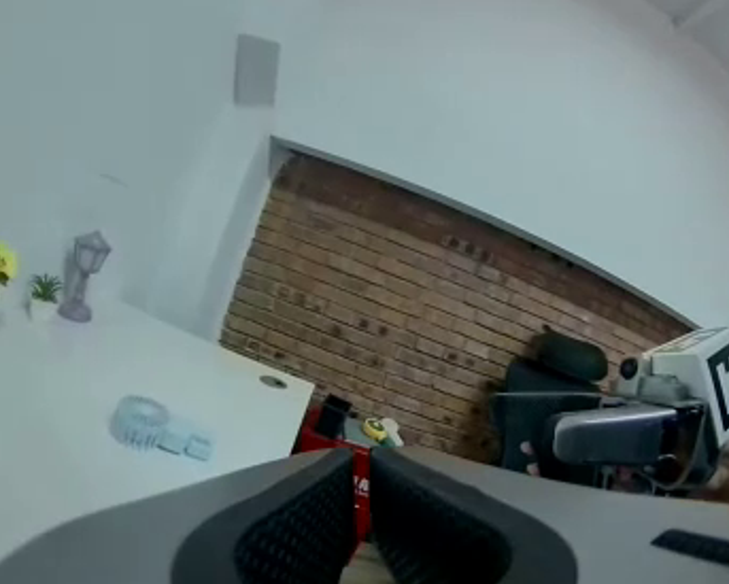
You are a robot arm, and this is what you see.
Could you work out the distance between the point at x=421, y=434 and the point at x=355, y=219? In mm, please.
around 875 mm
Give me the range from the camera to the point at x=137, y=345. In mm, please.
around 580 mm
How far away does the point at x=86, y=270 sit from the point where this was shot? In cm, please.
around 53.3 cm
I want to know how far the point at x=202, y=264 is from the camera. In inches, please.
around 37.6 in
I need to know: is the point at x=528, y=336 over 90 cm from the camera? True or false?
true
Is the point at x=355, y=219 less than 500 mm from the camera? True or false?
false
